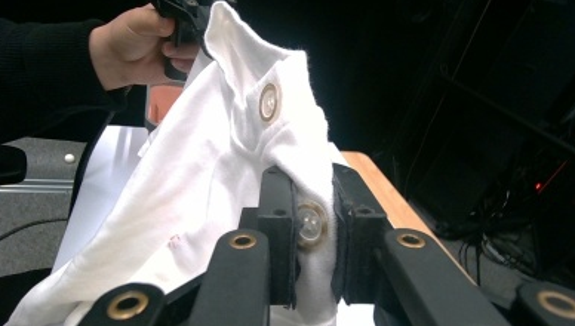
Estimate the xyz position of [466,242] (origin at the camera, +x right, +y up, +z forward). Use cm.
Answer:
(94.1, -41.9, 170.6)

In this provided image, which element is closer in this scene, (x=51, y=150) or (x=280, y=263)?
(x=280, y=263)

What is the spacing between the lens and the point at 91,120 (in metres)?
1.35

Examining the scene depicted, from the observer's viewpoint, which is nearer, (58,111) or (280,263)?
(280,263)

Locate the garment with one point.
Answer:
(188, 184)

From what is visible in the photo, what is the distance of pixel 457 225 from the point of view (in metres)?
1.65

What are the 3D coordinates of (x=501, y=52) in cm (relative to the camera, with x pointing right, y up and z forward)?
(89.2, 46.0, 136.3)

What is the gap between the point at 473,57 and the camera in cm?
137.3

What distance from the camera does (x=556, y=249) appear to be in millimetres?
1546

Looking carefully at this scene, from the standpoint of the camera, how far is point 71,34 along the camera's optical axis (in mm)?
334

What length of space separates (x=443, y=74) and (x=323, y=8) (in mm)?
581

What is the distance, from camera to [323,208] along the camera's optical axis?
0.292 feet

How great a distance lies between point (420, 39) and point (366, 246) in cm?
152.6

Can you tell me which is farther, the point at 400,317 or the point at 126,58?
the point at 126,58

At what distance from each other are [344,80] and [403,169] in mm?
571

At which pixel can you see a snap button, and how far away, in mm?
(307, 221), 91 mm

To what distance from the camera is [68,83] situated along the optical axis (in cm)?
34.5

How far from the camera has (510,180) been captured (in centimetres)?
165.3

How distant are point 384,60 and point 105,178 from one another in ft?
4.10
